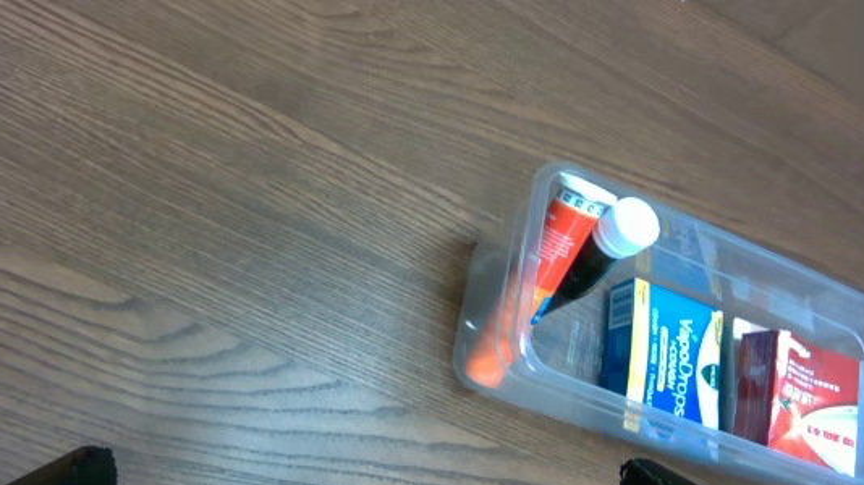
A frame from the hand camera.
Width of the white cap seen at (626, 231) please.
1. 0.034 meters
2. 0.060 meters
1
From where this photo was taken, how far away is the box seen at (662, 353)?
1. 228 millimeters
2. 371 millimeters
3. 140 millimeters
2
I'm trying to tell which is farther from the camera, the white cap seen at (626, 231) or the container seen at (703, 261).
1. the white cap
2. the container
2
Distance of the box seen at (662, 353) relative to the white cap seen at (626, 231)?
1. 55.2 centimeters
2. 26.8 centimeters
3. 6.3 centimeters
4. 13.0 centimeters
4
